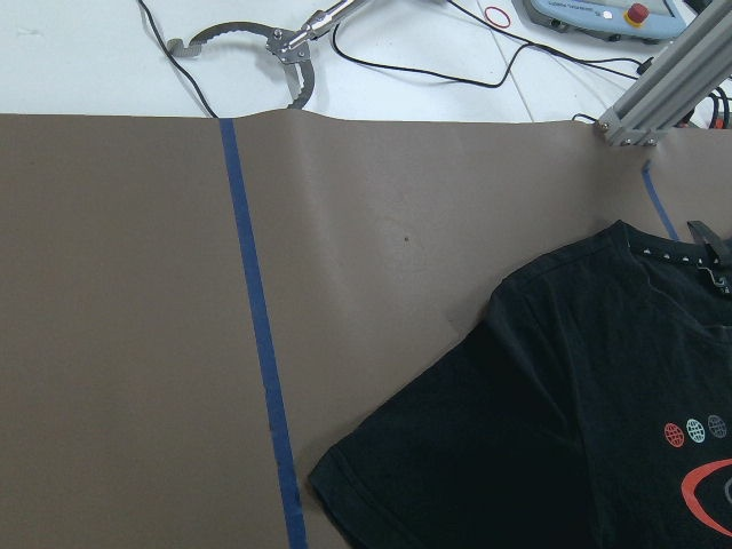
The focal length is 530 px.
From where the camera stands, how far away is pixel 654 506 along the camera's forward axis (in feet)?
1.17

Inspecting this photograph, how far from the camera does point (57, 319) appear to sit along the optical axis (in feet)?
1.01

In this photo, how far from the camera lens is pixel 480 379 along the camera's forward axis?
1.218 ft

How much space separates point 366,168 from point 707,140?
41.9cm

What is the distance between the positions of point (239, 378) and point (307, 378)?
0.137 feet

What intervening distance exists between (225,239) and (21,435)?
162 millimetres

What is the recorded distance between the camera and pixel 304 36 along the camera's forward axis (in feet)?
1.92

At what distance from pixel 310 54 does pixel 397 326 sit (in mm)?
394

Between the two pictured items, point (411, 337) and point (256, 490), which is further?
point (411, 337)

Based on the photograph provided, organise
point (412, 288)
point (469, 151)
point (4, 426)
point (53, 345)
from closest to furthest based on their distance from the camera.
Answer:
point (4, 426) < point (53, 345) < point (412, 288) < point (469, 151)

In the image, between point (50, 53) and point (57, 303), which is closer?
point (57, 303)

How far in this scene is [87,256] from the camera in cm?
32.9

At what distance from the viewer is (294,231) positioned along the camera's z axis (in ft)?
1.25

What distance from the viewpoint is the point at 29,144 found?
34.9 centimetres

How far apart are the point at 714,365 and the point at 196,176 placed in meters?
0.43

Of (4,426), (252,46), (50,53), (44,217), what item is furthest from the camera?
(252,46)

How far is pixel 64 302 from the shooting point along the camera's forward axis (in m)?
0.31

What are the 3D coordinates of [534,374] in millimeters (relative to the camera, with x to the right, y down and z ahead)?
(120, 69, 378)

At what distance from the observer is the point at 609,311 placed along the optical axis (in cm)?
43.2

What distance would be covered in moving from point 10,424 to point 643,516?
38.6 cm

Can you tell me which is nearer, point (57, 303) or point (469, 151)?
point (57, 303)

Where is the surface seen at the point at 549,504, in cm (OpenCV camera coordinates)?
(11.8, 14.7, 34.3)

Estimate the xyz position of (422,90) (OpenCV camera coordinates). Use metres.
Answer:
(0.068, -0.228, 0.650)
